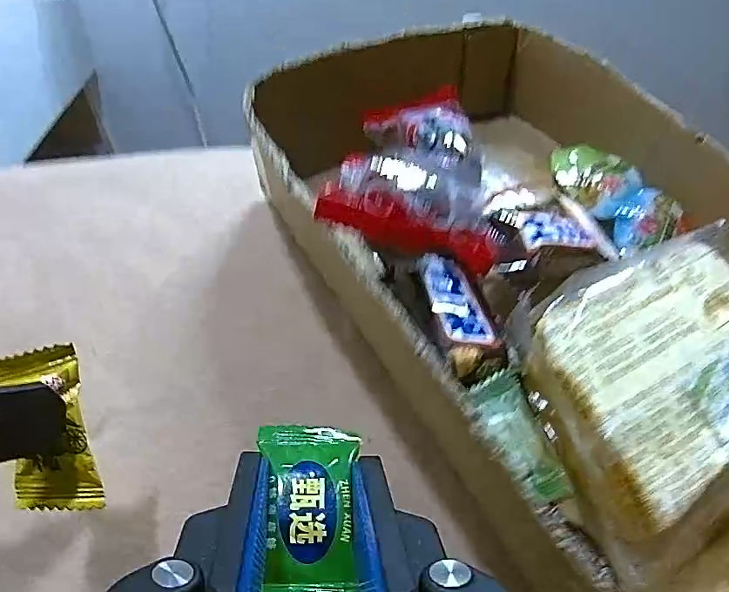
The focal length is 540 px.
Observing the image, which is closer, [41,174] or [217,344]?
[217,344]

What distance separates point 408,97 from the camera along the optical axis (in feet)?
0.87

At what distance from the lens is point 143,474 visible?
170 millimetres

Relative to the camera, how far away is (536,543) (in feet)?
0.39

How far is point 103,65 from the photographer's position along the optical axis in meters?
0.65

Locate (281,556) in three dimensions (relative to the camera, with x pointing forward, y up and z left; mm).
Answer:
(109, -58, 18)

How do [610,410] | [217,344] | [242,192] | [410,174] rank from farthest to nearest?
[242,192], [217,344], [410,174], [610,410]

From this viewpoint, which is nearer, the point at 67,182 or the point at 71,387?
the point at 71,387

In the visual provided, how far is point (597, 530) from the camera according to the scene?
0.14 metres

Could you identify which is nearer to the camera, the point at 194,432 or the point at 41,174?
the point at 194,432

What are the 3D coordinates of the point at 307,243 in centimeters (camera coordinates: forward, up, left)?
(20.9, 2.1, 2.2)

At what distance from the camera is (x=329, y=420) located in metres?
0.18

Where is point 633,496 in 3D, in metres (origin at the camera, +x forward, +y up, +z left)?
(0.132, -0.055, -0.078)

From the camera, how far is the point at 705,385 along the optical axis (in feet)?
0.48

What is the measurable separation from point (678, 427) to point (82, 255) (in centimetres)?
25.9

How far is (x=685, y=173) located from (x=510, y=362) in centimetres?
12.8

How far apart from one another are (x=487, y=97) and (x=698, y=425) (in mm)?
210

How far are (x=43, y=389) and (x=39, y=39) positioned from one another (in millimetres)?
610

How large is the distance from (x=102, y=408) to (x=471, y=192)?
0.509 feet

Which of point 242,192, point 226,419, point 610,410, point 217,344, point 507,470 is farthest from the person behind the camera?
point 242,192

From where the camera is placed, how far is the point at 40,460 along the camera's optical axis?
124 mm

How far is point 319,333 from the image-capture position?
208 mm

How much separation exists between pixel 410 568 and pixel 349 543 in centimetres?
3.5
